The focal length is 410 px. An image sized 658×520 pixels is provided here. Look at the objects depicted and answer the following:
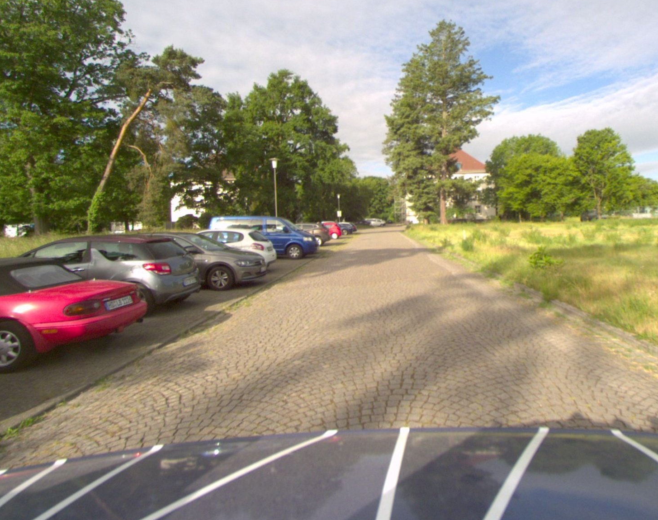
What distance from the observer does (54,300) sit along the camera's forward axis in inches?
233

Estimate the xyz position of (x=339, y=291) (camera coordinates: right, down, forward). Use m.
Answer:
(0.34, 0.73, 9.99)

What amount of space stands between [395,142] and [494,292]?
183 feet

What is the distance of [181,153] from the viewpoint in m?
45.4

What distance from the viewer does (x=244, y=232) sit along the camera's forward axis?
14.5 meters

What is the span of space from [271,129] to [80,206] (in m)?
27.7

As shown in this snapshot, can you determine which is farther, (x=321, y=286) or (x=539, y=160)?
(x=539, y=160)

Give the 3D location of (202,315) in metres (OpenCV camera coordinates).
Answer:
(-2.33, 1.05, 8.78)

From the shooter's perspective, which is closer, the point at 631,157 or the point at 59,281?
the point at 59,281

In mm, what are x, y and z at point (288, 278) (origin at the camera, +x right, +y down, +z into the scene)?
(-1123, 558, 13684)

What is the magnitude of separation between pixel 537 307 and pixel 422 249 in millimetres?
15041

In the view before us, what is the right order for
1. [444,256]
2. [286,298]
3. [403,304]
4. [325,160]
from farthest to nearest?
[325,160]
[444,256]
[286,298]
[403,304]

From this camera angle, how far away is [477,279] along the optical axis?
1110 cm

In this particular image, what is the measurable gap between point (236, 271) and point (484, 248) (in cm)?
1164

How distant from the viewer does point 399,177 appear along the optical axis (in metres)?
63.1

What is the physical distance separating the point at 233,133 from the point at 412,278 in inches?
1992

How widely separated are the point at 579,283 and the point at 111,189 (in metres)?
46.2

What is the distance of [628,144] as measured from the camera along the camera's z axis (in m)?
41.5

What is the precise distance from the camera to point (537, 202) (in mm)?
58661

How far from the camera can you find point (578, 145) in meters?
45.8

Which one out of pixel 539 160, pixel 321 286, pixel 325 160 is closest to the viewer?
pixel 321 286

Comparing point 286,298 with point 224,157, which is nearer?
point 286,298

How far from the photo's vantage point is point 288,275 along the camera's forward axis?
1407cm
